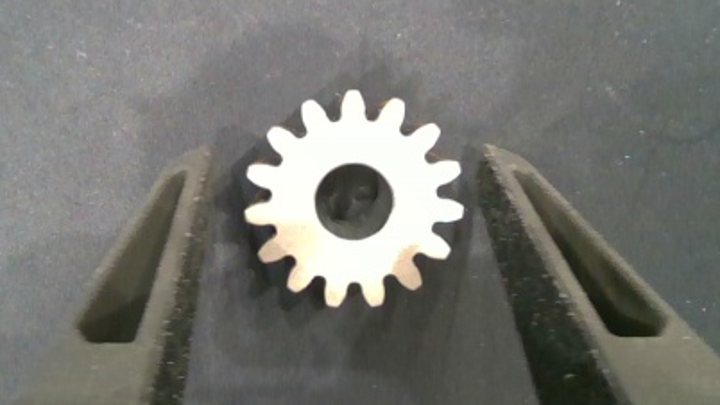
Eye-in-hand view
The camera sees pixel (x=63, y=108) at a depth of 12.6 centimetres.
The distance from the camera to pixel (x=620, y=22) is 13.6 centimetres.
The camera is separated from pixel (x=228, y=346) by 13.9 centimetres.
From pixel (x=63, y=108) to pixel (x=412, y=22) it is 8.2 centimetres.
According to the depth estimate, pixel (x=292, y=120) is 13.2 centimetres from the camera.
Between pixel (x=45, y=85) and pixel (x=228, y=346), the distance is 7.5 centimetres.
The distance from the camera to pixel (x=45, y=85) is 12.5 centimetres.
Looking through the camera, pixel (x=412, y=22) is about 13.1 centimetres away.
